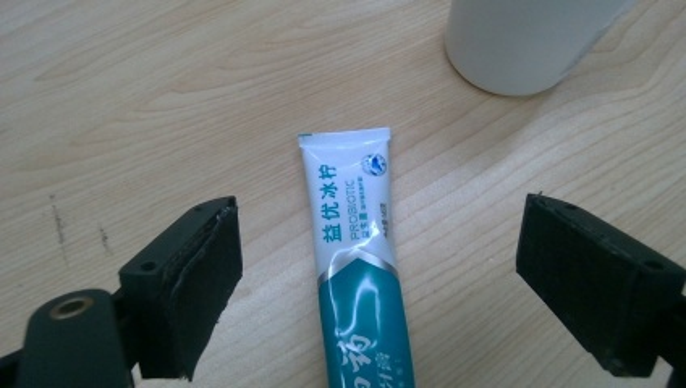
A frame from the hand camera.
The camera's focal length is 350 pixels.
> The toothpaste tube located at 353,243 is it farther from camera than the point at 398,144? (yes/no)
No
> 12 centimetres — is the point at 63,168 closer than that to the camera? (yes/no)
No
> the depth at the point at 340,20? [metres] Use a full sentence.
The point at 340,20 sits 0.212 metres from the camera.
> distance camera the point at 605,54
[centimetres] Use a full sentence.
The point at 605,54 sits 18.9 centimetres from the camera.
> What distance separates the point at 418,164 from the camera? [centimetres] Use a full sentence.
The point at 418,164 sits 18.0 centimetres from the camera.
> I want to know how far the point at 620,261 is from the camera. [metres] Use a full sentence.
Measured from the camera, the point at 620,261 is 0.066 metres away.
